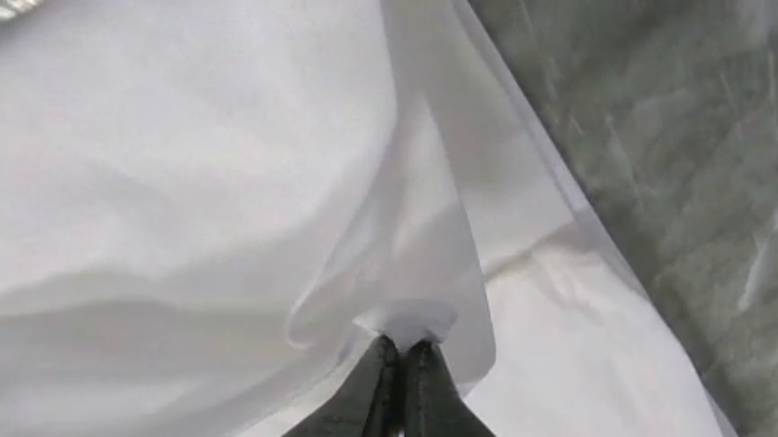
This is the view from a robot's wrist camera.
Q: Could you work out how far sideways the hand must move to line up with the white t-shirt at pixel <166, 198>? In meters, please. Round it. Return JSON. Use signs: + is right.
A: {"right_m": -0.06}
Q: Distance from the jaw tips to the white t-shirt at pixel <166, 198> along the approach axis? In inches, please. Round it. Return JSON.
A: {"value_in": 2}
